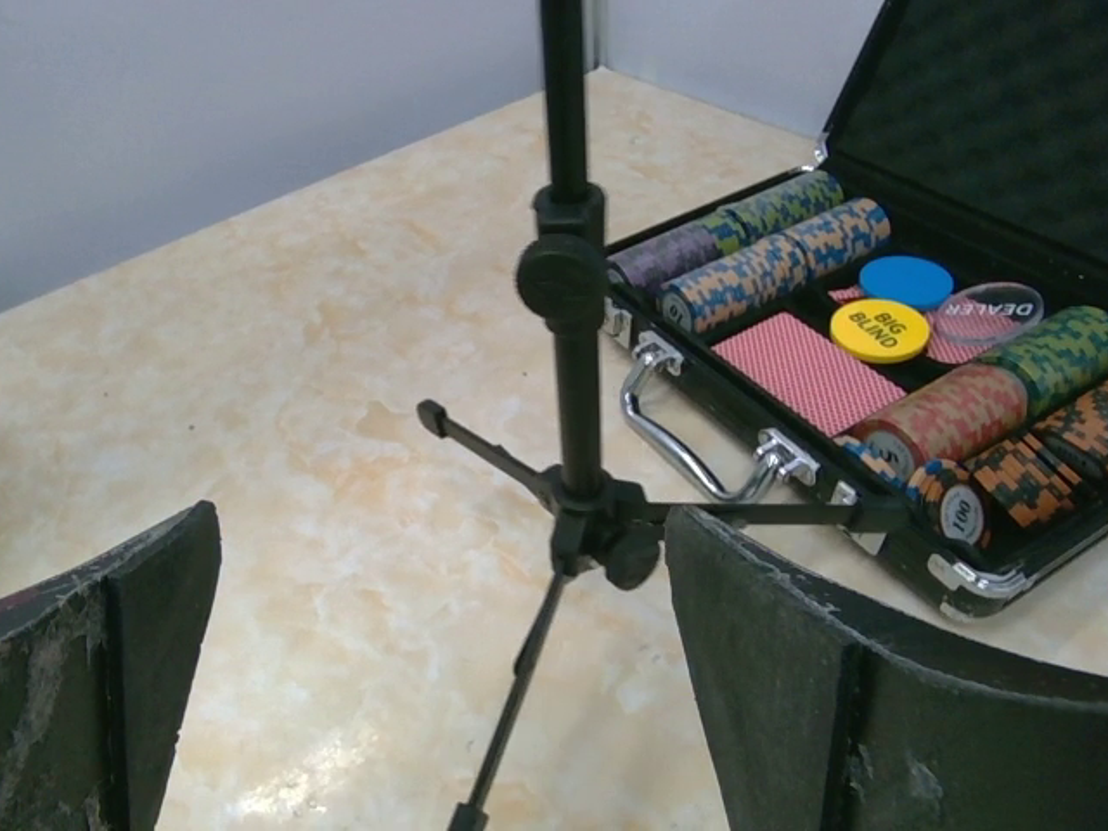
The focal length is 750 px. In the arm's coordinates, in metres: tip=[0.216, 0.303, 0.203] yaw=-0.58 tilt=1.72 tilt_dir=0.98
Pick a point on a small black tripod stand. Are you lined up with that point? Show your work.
Small black tripod stand: pixel (606, 520)
Spot straight below the gripper: below the picture
Gap right in the picture ≈ 0.043 m
Gap up in the picture ≈ 0.070 m
Picture right, in the arm's axes = (cos(yaw), sin(yaw)) = (cos(-0.58), sin(-0.58)) = (0.836, -0.548)
Picture up, in the arm's axes = (-sin(yaw), cos(yaw)) = (0.548, 0.836)
Move = gap right × picture right + gap up × picture up = 0.043 × (0.836, -0.548) + 0.070 × (0.548, 0.836) = (0.074, 0.035) m
New position = tip + move = (0.216, 0.303) + (0.074, 0.035) = (0.290, 0.338) m
Length of the move = √(0.074² + 0.035²) = 0.082 m
Lined up (within 0.02 m)? 0.082 ≥ 0.02, so no
